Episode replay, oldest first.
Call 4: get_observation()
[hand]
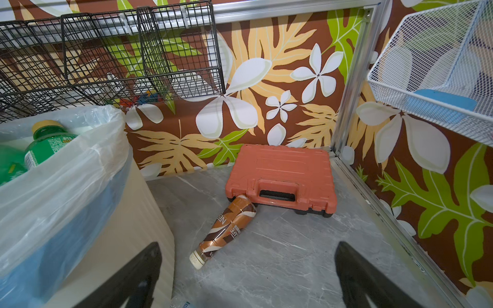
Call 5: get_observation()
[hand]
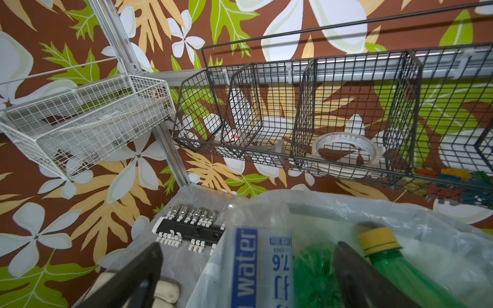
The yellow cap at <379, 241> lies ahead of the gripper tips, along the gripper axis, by 4 centimeters.
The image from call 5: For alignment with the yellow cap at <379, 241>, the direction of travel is right.
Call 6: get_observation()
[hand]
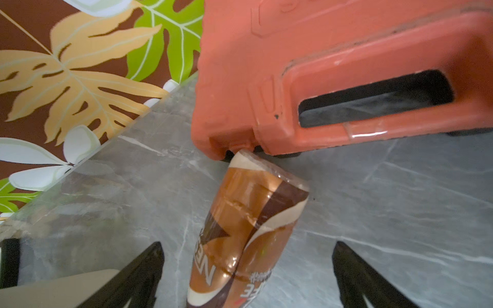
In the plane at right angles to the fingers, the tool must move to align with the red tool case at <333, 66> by 6 centimeters to the right and 8 centimeters up.
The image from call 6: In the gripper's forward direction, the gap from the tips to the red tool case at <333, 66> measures 6 centimeters.
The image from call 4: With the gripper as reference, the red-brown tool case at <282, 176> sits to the right.
